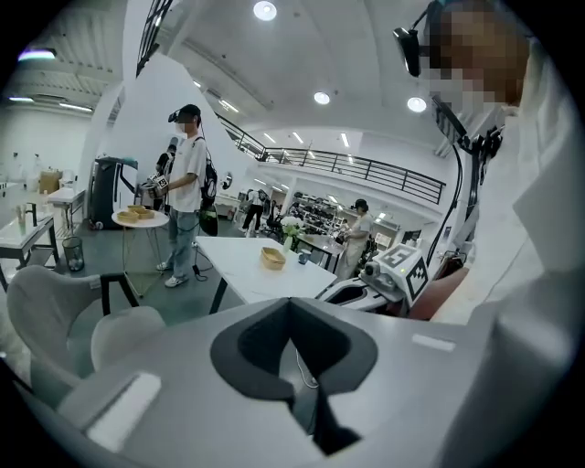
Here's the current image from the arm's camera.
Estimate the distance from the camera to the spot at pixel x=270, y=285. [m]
The estimated depth of the spot at pixel x=270, y=285 from the camera is 0.6 metres.
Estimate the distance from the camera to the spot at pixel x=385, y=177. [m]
The estimated depth of the spot at pixel x=385, y=177 from the camera is 4.0 metres.
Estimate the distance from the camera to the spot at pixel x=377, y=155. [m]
The estimated depth of the spot at pixel x=377, y=155 from the camera is 4.1 metres.
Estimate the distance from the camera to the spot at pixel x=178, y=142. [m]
The estimated depth of the spot at pixel x=178, y=142 from the camera is 2.4 metres.
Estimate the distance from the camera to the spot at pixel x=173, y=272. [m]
The estimated depth of the spot at pixel x=173, y=272 from the camera is 1.3 metres.
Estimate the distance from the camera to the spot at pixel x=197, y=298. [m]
The estimated depth of the spot at pixel x=197, y=298 from the camera is 1.1 metres.
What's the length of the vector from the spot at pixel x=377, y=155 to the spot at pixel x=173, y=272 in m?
The distance separating the spot at pixel x=377, y=155 and the spot at pixel x=173, y=272 is roughly 6.2 metres.
